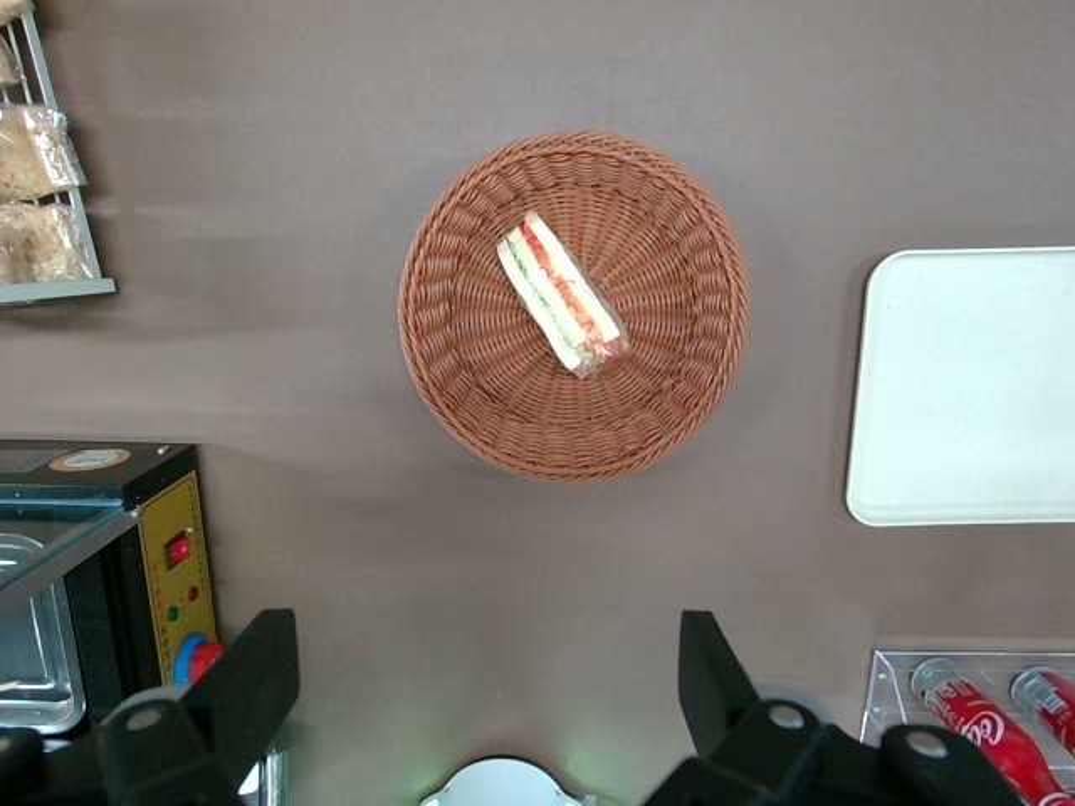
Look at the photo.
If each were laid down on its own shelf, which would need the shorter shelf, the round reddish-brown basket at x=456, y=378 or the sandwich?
the sandwich

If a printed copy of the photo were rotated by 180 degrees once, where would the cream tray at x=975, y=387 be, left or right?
left

